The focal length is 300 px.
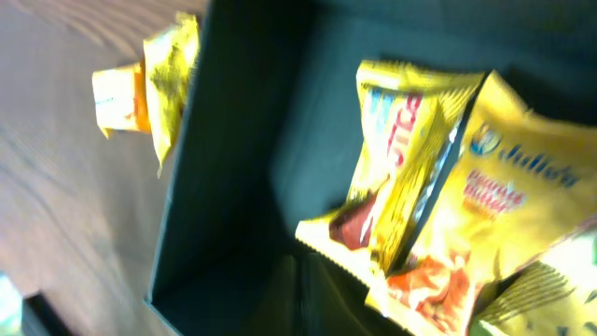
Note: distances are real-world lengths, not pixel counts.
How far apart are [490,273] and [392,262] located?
0.147ft

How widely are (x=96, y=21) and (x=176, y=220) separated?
0.265 m

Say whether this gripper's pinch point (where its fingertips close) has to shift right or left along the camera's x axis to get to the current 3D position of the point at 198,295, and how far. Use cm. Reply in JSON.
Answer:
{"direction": "left", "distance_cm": 5.7}

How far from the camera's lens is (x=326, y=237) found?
0.531ft

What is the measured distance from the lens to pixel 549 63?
0.405 ft

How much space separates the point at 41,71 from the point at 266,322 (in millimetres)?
459

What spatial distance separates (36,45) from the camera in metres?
0.365

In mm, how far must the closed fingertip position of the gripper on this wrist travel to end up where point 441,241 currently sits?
68

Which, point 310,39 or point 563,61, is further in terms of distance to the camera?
point 310,39

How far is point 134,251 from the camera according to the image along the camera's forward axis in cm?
30.7

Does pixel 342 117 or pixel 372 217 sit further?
pixel 342 117

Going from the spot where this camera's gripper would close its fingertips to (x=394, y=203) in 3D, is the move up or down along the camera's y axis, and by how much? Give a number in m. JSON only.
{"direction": "up", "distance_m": 0.018}

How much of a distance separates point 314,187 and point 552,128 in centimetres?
11.9

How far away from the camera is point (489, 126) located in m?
0.118

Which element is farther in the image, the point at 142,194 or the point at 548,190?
the point at 142,194

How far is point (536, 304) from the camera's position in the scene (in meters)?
0.115

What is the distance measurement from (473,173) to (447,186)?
11 mm

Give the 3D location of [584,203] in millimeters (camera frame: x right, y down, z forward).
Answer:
(95, 12, 99)

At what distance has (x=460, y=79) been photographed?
129 mm

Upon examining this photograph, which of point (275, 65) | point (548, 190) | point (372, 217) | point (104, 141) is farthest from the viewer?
point (104, 141)

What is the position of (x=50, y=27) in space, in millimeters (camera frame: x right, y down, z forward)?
(-281, -159, 344)

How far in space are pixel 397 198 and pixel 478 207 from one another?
0.031 metres

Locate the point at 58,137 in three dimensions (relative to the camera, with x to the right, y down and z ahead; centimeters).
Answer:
(-28.8, -3.5, 36.4)

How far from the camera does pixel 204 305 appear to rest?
170 mm

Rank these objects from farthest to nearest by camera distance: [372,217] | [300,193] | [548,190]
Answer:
[300,193]
[372,217]
[548,190]

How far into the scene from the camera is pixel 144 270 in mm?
302

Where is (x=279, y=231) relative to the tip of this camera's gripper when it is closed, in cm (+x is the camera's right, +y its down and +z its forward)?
(-1.1, 0.9, 11.3)
